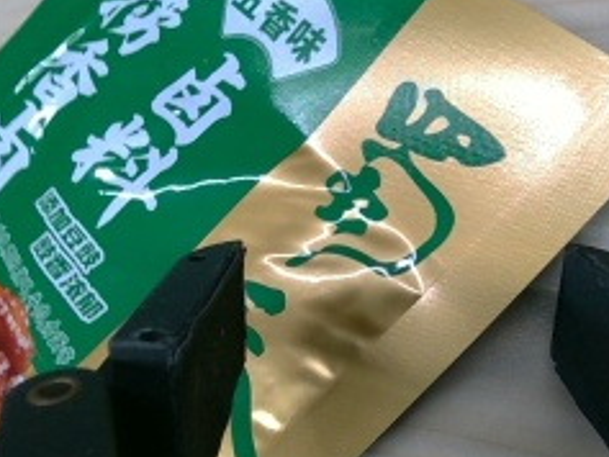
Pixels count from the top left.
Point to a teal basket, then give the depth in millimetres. Not in frame
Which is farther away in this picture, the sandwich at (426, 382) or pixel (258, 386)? Not in this picture
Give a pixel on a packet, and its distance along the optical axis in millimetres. (188, 86), 143 mm
